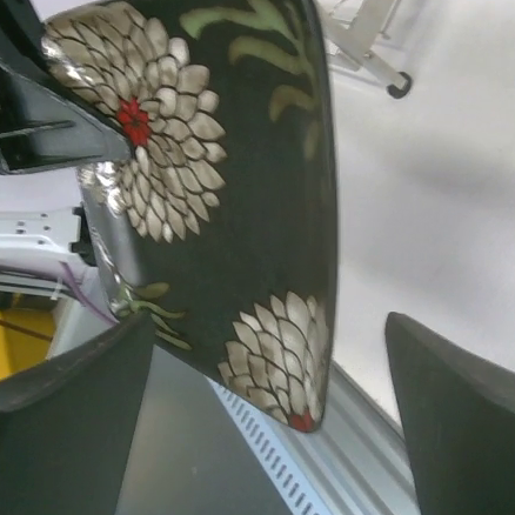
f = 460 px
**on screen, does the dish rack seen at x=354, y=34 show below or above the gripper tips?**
above

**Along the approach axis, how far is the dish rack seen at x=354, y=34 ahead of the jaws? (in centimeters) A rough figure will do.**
about 31 centimeters

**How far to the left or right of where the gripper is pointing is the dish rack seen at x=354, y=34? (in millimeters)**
70 millimeters to the right

